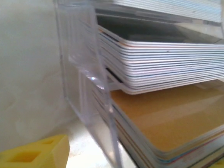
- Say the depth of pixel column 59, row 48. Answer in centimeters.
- 10.4 cm
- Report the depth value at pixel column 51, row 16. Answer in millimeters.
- 101 mm
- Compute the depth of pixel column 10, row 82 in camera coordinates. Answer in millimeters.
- 90 mm
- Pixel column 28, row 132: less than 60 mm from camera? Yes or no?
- No
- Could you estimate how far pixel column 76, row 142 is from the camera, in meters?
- 0.111 m
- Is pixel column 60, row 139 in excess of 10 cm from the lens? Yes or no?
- No
